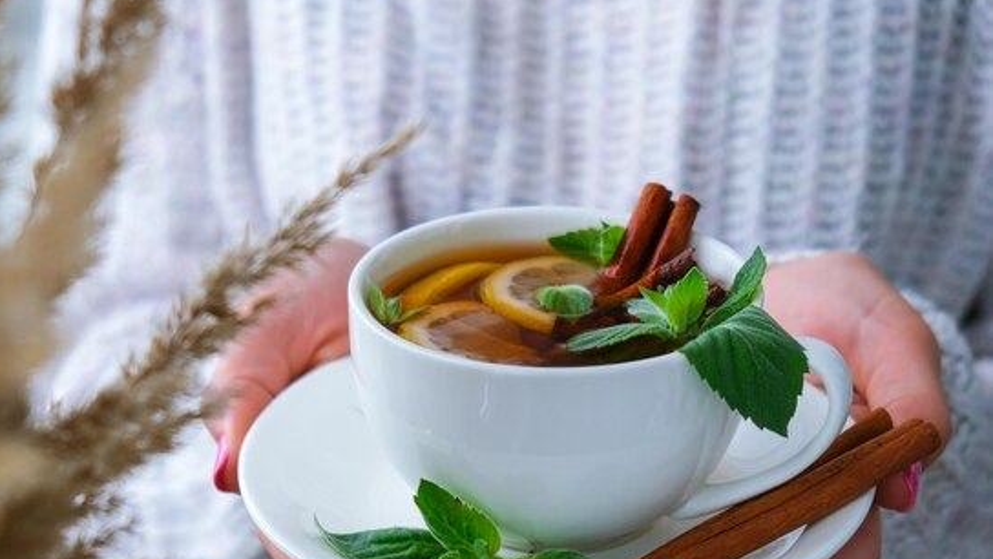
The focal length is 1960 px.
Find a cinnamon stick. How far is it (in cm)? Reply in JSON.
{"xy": [791, 505], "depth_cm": 49.3}
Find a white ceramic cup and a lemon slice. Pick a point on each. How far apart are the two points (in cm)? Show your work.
White ceramic cup: at (557, 411), depth ≈ 46.2 cm
Lemon slice: at (468, 333), depth ≈ 48.9 cm
Difference in the image plane ≈ 2.7 cm
Depth difference = 48.9 − 46.2 = 2.7 cm
Straight-line distance = √(difference in the image plane² + depth difference²) = √(2.7² + 2.7²) = 3.8 cm
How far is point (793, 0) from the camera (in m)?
0.690
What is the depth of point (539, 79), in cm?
72.2
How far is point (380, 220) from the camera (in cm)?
71.6
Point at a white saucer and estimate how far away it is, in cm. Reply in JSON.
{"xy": [371, 495], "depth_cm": 52.5}
